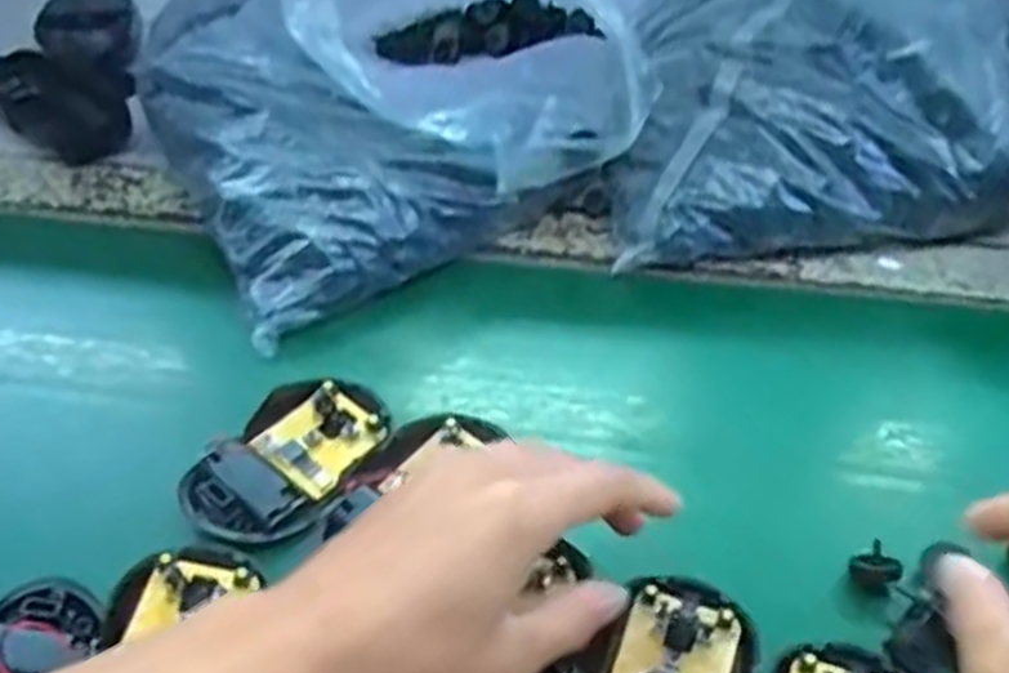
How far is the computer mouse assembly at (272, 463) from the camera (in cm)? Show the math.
Edges: (210, 537), (362, 386)
Real size ≈ 9.3 cm
Apparent size = √((362 - 210)² + (537 - 386)²) = 214 px
Focal length ≈ 980 px
Depth = focal length · real size / apparent size = 980 · 9.3 / 214 = 42.6 cm
